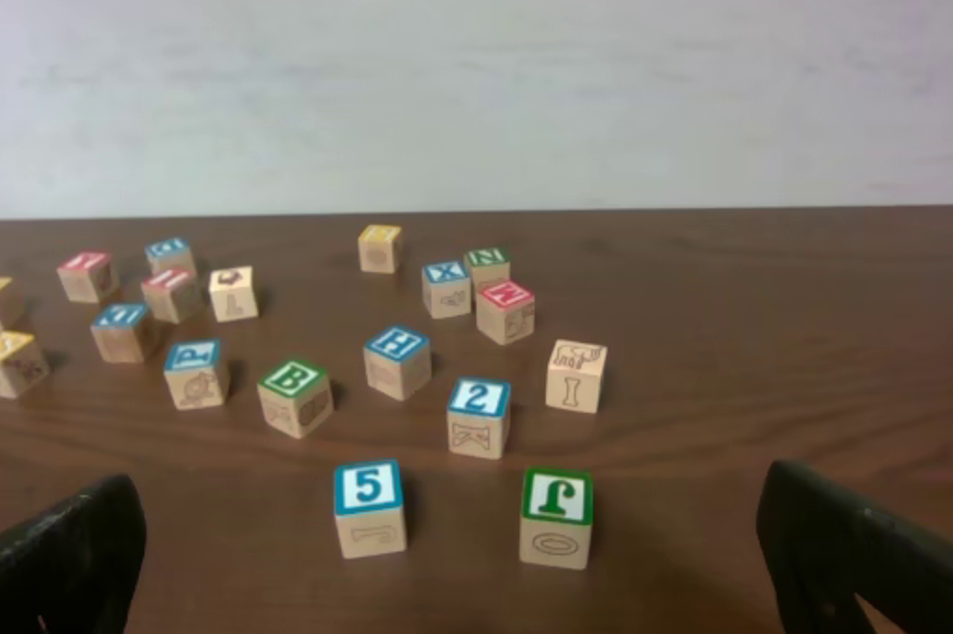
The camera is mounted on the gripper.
the blue-lettered block at 196,366 distance from viewpoint = 36.0 cm.
the cube at 479,402 side relative to gripper (left/right) = Right.
the blue-lettered block at 196,366 left-right relation to gripper = Left.
